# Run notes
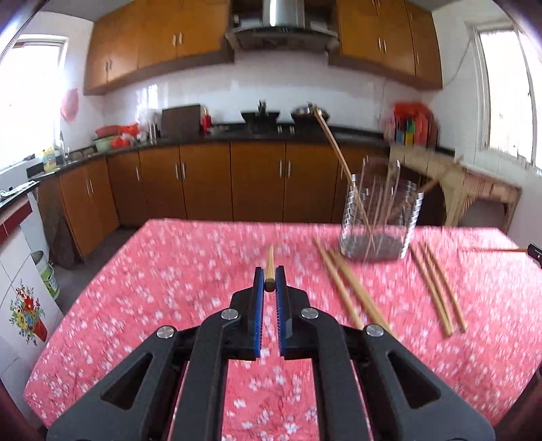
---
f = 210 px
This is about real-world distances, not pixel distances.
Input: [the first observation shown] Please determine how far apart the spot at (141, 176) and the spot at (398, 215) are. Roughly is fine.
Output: 1658 mm
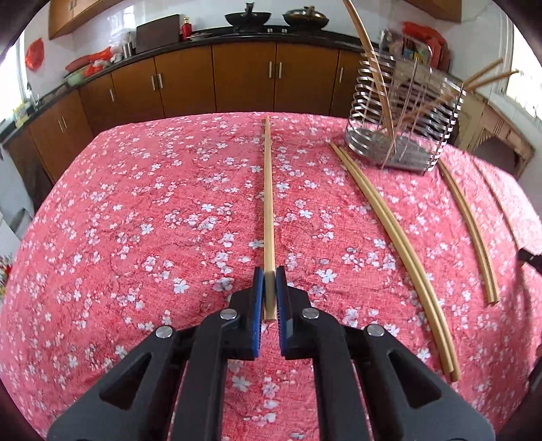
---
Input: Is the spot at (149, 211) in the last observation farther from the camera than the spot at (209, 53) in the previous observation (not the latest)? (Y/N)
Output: N
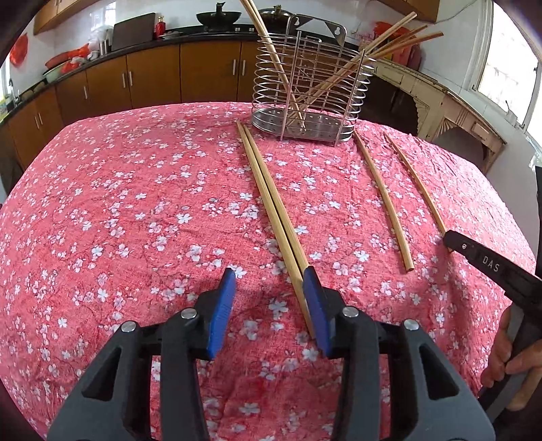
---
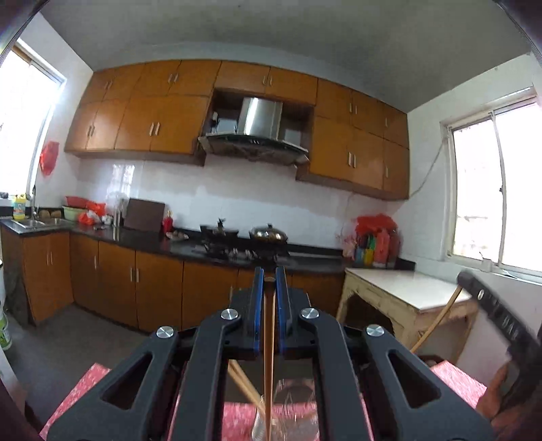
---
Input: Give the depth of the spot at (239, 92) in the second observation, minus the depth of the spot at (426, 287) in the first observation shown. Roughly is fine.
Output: 832 mm
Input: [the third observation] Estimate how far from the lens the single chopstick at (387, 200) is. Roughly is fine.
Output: 189 mm
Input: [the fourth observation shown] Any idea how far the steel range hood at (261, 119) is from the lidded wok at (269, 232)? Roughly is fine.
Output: 912 mm
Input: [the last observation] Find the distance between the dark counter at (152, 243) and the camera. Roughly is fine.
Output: 1380 mm
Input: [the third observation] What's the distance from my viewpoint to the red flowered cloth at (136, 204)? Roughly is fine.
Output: 150 mm
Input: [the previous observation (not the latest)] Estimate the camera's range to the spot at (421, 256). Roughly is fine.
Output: 154 mm
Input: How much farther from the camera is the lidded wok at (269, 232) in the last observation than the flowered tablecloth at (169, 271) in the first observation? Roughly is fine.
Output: 1256 mm
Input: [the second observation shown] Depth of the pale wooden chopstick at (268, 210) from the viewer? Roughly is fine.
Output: 157 mm
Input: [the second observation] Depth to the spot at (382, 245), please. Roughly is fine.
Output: 145 mm
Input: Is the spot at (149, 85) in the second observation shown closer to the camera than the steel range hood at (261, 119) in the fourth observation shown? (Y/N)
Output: Y
